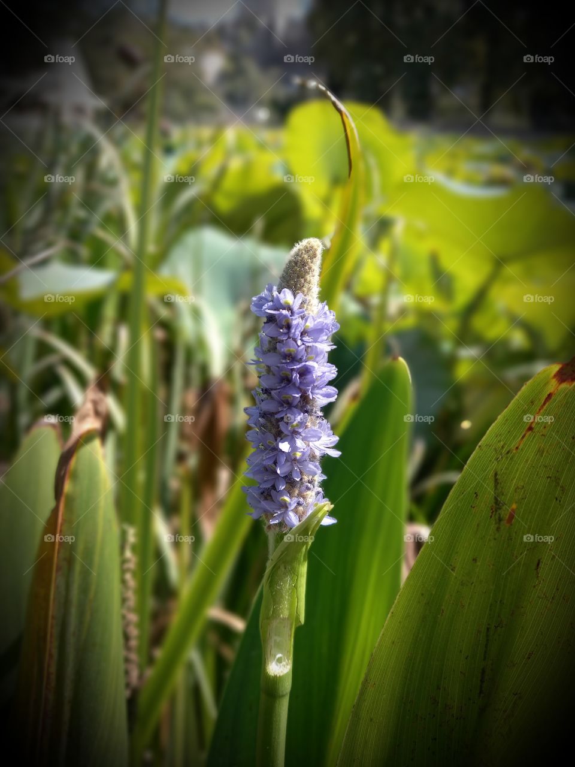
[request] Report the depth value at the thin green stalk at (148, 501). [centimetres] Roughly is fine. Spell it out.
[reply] forty-six centimetres
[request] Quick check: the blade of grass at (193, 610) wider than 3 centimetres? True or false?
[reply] false
